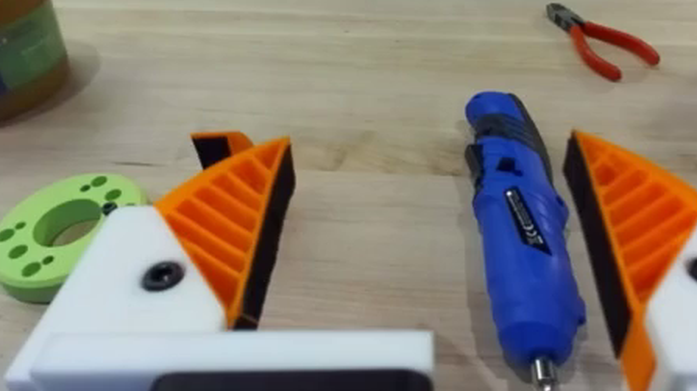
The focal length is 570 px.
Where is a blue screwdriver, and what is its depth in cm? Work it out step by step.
Position in the image: (520, 209)
Opposite edges: (486, 255), (564, 241)
Span in the image = sqrt((564 - 486)**2 + (255 - 241)**2) = 79 px
Physical span ~ 4.3 cm
Distance = focal length * physical span / span in the image = 570 * 4.3 / 79 = 31.0 cm
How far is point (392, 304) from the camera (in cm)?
32.4
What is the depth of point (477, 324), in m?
0.31
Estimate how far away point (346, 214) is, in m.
0.38
